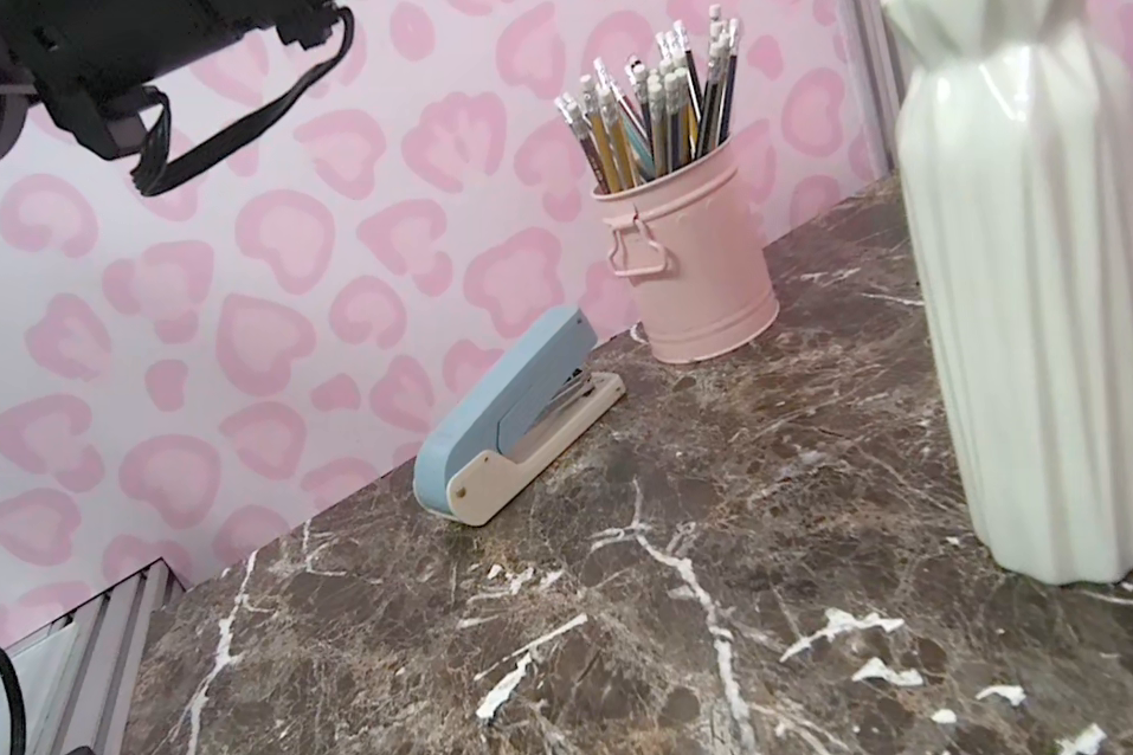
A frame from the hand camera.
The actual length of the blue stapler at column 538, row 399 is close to 147 millimeters.
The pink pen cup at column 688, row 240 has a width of 85 millimeters.
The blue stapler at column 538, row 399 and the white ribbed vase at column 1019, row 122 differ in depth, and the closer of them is the white ribbed vase.
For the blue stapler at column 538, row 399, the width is 63 millimeters.
